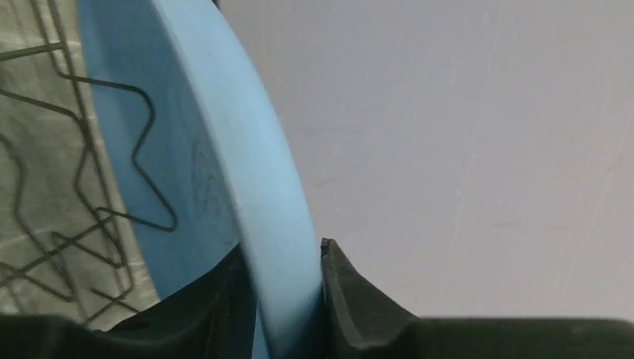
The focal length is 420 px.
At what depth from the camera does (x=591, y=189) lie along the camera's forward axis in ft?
0.72

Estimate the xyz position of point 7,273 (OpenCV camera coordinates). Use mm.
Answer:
(-180, 54, 235)

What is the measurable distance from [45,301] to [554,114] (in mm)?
314

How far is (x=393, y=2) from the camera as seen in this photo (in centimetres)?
22.1

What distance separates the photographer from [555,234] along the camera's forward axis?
23.5cm

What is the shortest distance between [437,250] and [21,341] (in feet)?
0.87

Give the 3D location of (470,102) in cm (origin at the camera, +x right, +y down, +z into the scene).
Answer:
(8.1, -4.1, 22.7)

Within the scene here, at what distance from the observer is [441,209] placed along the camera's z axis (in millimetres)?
260

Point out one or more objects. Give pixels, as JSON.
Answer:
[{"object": "light-blue plate", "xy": [177, 91]}]

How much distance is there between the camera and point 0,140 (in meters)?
0.22

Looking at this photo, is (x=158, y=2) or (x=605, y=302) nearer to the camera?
(x=158, y=2)

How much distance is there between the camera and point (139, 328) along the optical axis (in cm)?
7.0

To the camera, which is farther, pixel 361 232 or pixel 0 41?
pixel 361 232

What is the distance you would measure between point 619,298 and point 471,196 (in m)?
0.10

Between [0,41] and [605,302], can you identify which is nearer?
[0,41]

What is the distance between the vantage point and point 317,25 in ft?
0.80

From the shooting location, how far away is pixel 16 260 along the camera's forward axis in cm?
23.9

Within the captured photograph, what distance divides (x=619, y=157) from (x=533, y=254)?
0.07 m
